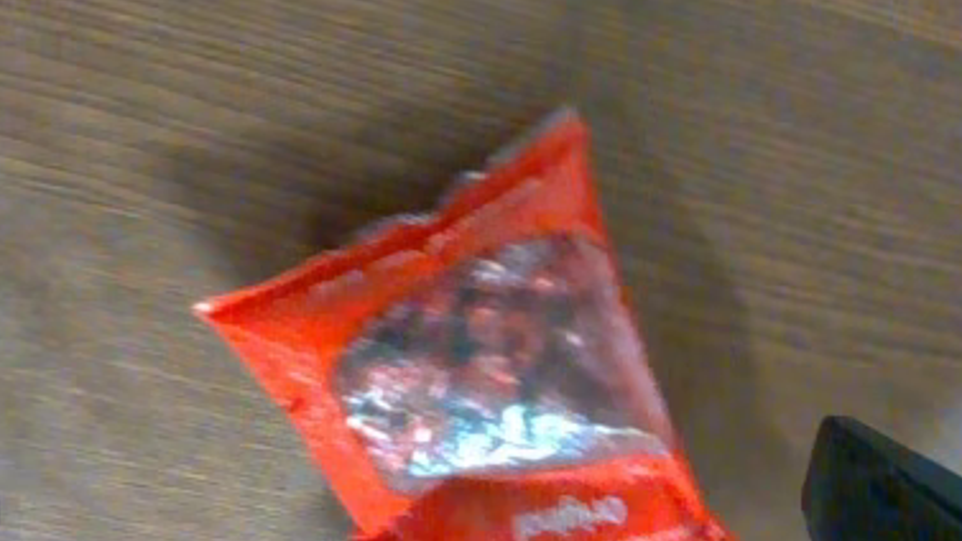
The gripper's remaining advance to be level with the snack packet at x=440, y=348 is 0.10 m.
